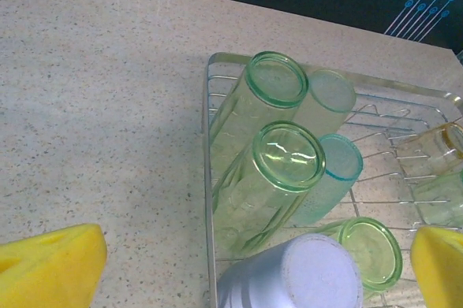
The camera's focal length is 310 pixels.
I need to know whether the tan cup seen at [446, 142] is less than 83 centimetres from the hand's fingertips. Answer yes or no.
yes
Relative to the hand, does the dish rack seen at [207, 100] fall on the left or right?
left
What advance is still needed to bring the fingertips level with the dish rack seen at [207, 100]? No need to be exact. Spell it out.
twenty-three centimetres
